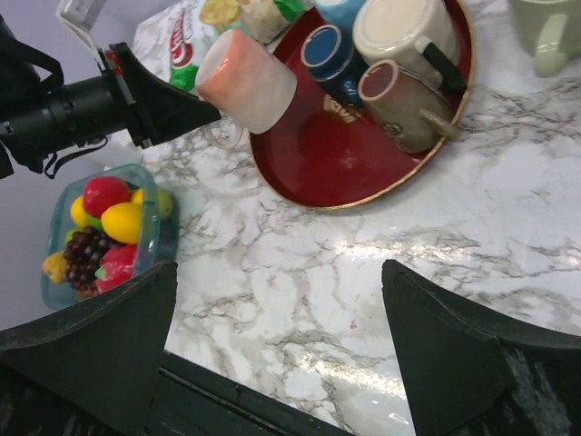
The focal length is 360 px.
<question>If x-coordinates increased from the right edge toward the left edge, would the brown mug located at [414, 113] have a higher x-coordinate than the pink mug located at [241, 77]? Return JSON.</question>
<answer>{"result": "no"}</answer>
<question>If you extend the line from the pink mug located at [241, 77] through the white mug located at [388, 29] beyond the white mug located at [388, 29], does it keep heading left or right horizontally? Return JSON.</question>
<answer>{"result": "right"}</answer>
<question>Cutting the print down the middle and keeping only the left piece, would you still have most of the brown mug located at [414, 113]? Return JSON.</question>
<answer>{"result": "no"}</answer>
